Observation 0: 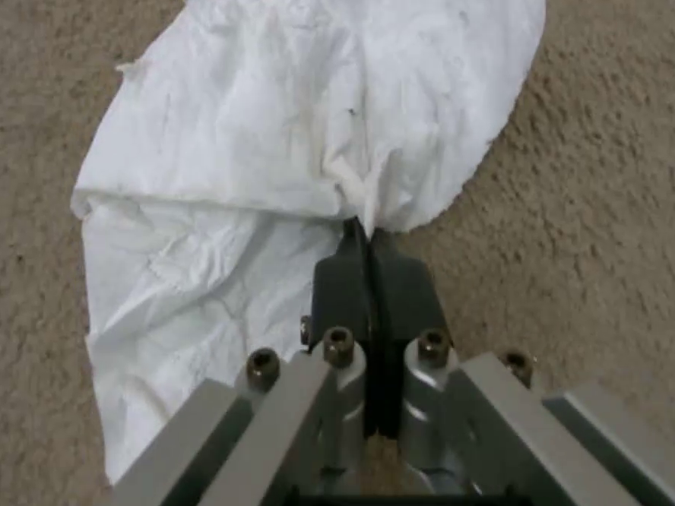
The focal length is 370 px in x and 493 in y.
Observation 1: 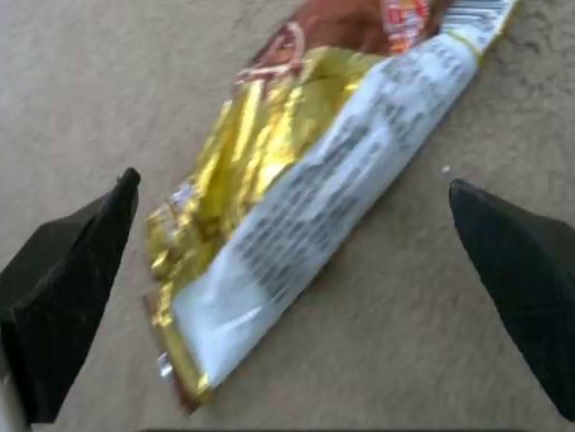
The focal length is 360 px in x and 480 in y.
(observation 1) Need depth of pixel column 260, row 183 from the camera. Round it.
13 cm
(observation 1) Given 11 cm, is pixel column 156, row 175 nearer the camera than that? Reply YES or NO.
NO
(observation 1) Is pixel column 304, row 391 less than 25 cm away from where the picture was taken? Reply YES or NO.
YES
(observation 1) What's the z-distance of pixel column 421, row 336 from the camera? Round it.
13 cm
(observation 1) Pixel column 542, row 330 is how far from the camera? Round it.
9 cm
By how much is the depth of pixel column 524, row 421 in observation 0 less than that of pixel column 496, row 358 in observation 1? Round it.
6 cm
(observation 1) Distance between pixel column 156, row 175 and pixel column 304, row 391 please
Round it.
10 cm
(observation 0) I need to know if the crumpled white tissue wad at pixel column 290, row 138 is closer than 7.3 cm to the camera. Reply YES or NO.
NO
